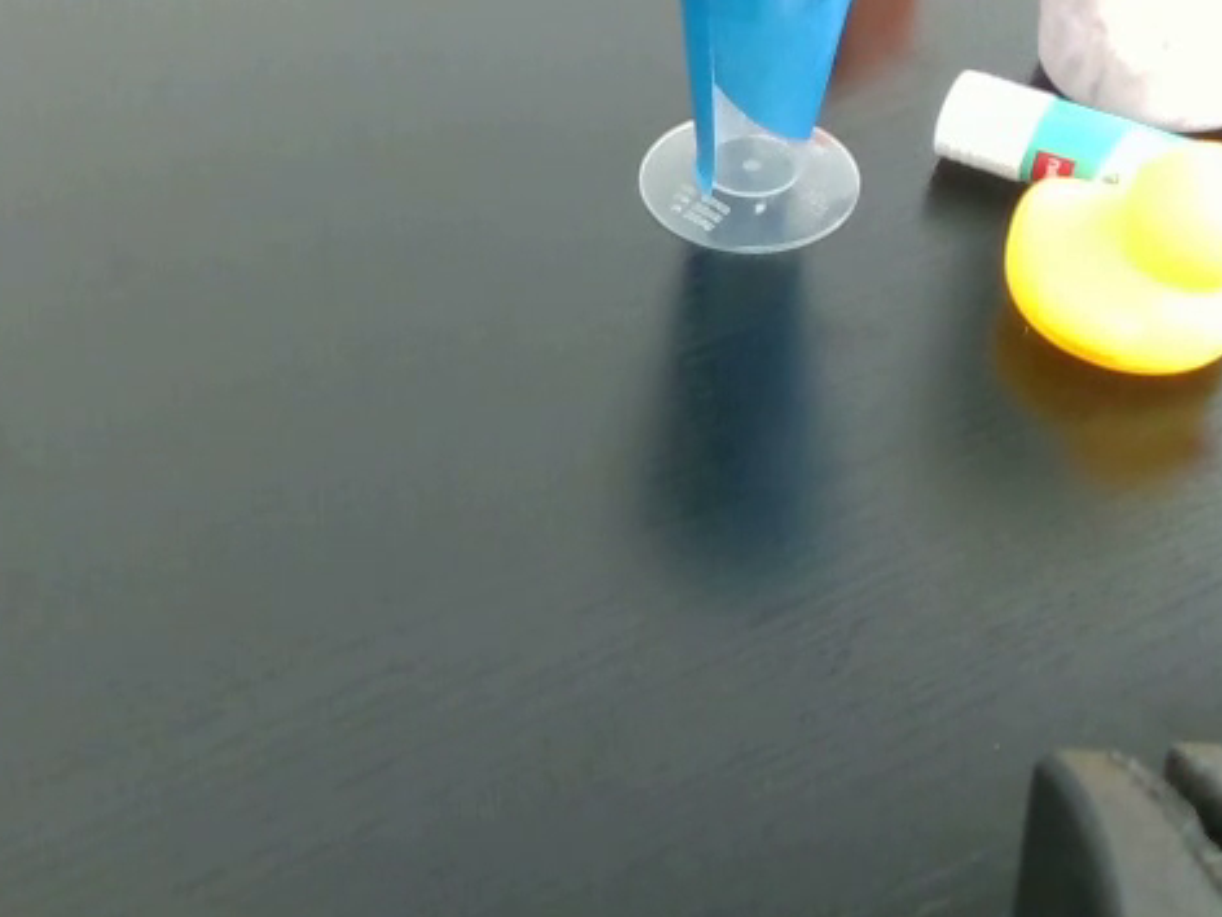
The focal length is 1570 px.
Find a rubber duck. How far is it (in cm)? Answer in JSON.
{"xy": [1137, 273], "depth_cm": 31.1}
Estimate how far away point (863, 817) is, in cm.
25.4
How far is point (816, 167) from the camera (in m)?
0.372
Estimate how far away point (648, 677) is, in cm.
27.4
